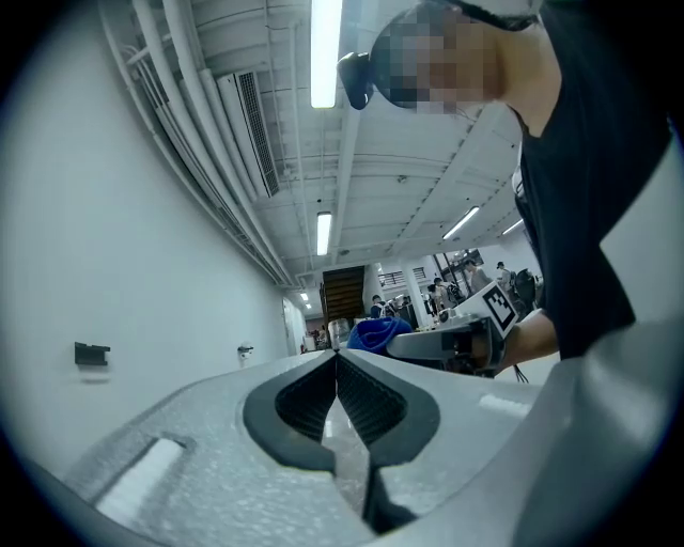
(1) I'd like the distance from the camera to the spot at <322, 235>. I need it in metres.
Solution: Looks like 2.471 m.
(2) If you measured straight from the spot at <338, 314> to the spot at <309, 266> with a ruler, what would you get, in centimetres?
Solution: Looks like 173.9 cm.
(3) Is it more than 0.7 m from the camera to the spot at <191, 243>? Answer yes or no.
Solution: yes
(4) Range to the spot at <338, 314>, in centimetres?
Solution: 474.6 cm from the camera.
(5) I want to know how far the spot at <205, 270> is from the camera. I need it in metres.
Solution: Estimated at 1.432 m.
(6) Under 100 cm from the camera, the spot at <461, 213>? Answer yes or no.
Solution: no
